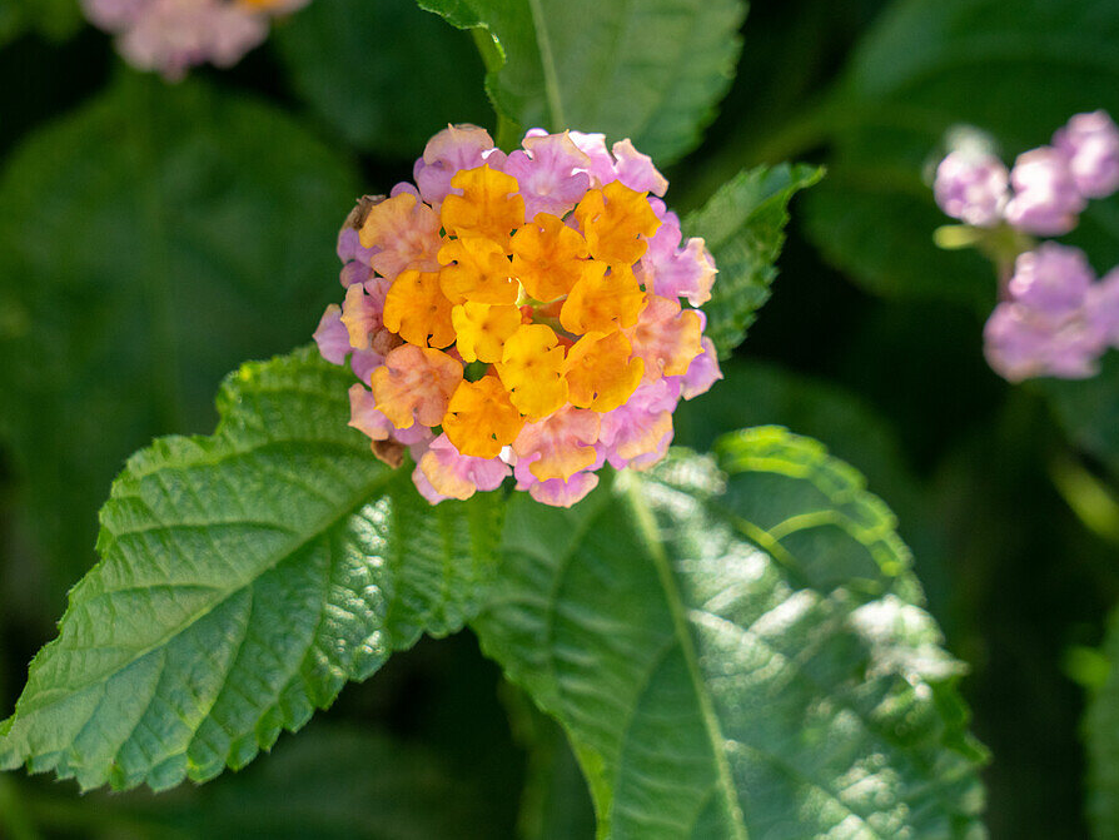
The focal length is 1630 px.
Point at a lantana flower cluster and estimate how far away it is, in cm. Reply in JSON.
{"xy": [521, 314], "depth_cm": 12.9}
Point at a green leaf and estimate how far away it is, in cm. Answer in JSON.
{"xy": [239, 591], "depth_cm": 13.2}
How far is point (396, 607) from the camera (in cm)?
13.4
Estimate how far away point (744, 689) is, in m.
0.153
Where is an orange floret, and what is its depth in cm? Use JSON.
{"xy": [535, 371], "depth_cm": 12.6}
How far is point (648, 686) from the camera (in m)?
0.152
